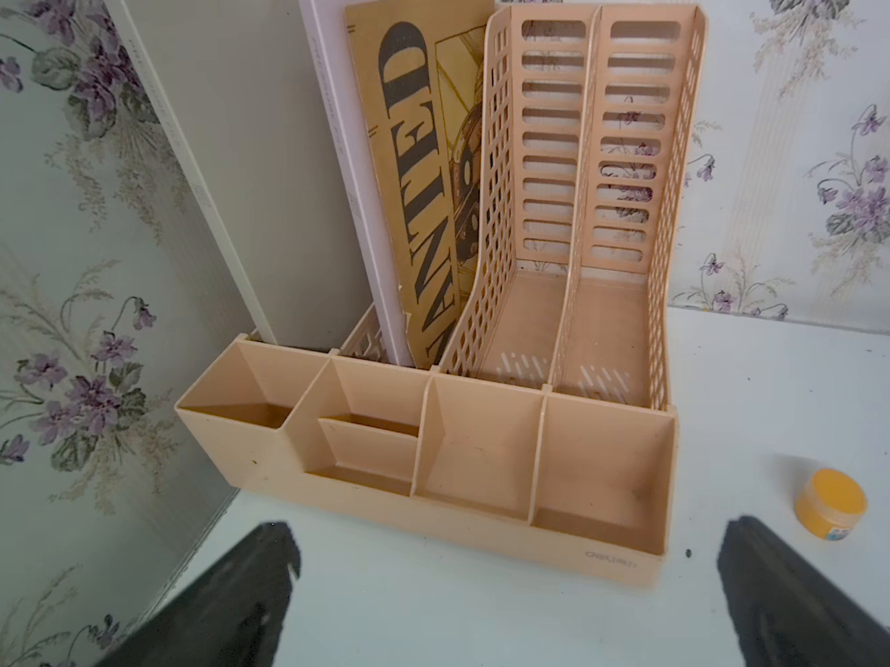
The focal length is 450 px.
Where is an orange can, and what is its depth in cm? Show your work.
Position in the image: (827, 506)
Edge pixels: (809, 531), (851, 478)
Size in the image = √((851 − 809)² + (531 − 478)²) = 68 px
Physical size ≈ 4.5 cm
Distance = focal length × physical size ÷ size in the image = 450 × 4.5 ÷ 68 = 29.8 cm
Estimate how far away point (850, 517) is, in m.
0.294
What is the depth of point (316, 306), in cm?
37.1
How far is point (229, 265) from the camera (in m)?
0.304
